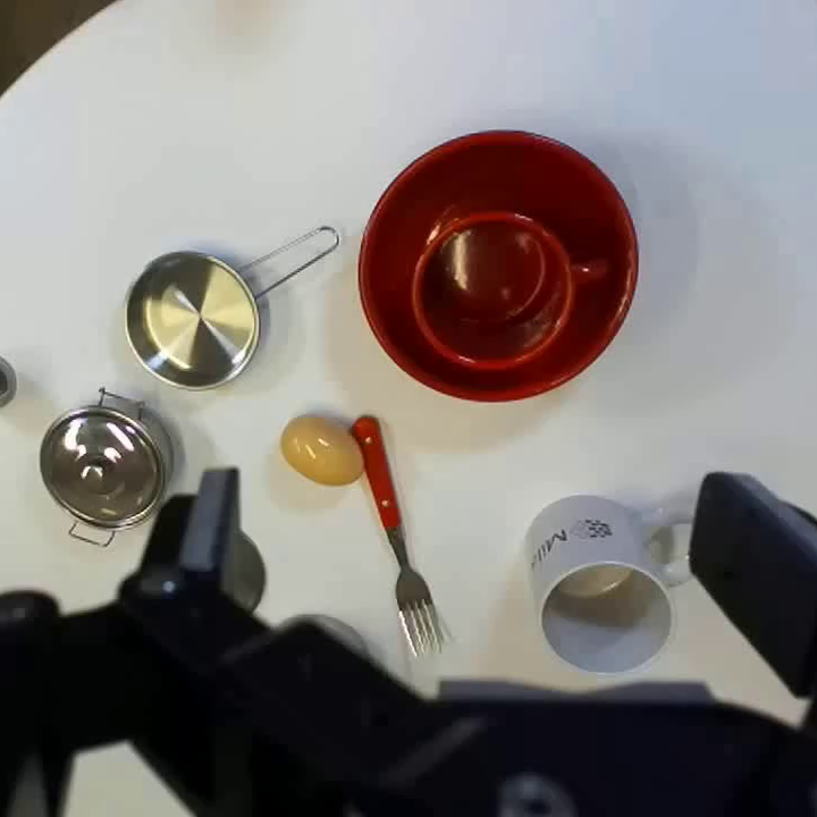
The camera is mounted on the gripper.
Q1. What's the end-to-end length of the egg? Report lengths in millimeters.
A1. approximately 62 mm

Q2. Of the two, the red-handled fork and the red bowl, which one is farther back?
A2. the red-handled fork

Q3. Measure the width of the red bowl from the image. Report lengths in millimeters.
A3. approximately 162 mm

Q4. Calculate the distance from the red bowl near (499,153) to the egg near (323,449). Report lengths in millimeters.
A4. approximately 221 mm

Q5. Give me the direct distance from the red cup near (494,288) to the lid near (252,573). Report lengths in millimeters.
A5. approximately 285 mm

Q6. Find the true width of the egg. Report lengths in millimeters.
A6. approximately 43 mm

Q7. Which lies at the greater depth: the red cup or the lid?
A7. the lid

